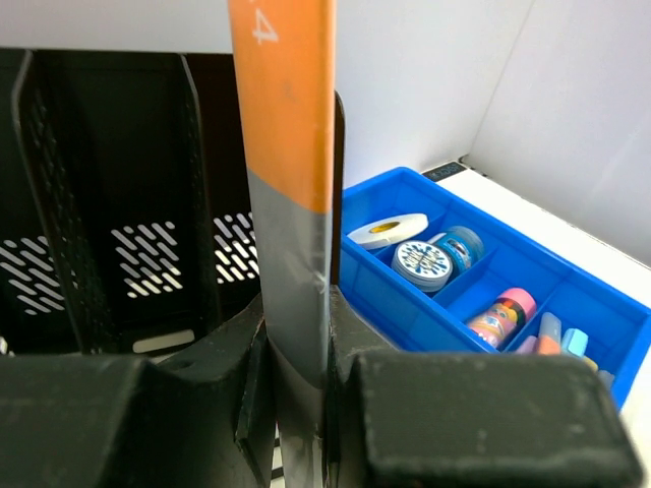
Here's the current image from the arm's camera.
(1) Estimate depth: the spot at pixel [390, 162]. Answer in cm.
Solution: Its depth is about 67.2 cm.
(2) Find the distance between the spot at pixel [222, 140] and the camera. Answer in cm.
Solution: Close to 29.9 cm.
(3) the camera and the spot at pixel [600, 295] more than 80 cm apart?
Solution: No
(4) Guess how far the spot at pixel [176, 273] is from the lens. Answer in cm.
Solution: Roughly 37.0 cm from the viewpoint.
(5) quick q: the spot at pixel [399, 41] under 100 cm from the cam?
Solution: Yes
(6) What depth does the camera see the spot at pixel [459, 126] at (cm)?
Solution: 75.6 cm from the camera.
